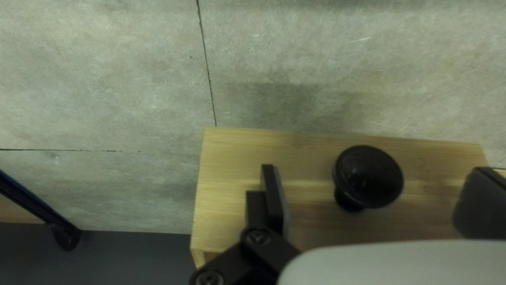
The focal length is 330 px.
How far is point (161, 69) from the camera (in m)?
0.27
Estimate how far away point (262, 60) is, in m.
0.25
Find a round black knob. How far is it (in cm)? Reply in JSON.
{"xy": [367, 176], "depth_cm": 16.3}
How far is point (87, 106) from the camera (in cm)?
31.7
